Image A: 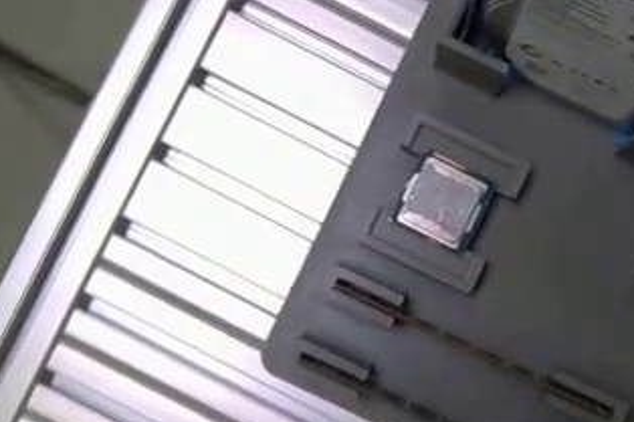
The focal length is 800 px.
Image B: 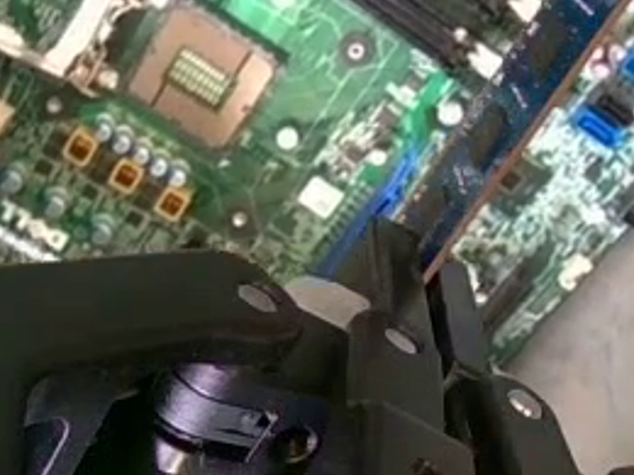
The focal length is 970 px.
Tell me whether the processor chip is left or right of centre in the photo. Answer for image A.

right

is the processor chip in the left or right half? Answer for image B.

left

